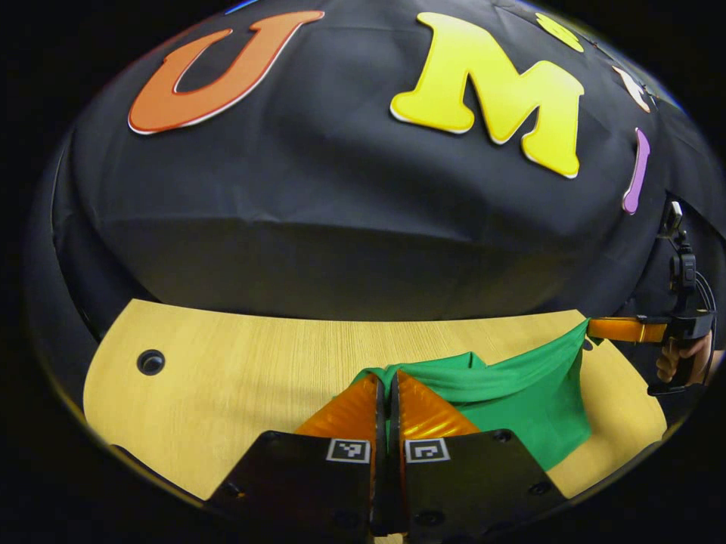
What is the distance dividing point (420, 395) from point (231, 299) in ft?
1.049

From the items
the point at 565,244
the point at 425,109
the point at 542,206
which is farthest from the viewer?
the point at 565,244

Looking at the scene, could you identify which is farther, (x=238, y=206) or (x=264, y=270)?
(x=264, y=270)

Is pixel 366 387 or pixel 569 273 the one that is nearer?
pixel 366 387

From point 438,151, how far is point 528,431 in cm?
41.2

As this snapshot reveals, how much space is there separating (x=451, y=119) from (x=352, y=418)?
33.9cm

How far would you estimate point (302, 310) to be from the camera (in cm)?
35.1

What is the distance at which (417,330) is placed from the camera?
37.0 centimetres

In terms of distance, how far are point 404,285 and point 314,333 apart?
15.3 centimetres

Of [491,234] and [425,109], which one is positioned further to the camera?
[491,234]

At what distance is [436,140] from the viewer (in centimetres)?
24.3

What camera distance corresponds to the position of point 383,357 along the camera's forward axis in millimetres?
310

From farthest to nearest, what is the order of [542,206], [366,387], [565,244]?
1. [565,244]
2. [542,206]
3. [366,387]

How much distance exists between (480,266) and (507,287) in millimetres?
95

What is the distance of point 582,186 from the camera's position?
277 mm

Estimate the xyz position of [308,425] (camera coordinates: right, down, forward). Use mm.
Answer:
(-26, 73, 82)

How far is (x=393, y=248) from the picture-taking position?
30.8 centimetres

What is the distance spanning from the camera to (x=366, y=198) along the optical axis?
272 mm

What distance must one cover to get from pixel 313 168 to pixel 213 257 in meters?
0.186

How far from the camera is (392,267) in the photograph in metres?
0.324

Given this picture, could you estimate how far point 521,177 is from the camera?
268 mm

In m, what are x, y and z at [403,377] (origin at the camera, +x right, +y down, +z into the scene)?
(0.022, 0.071, 0.129)

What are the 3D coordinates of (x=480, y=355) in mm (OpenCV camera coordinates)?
(180, 149, 324)
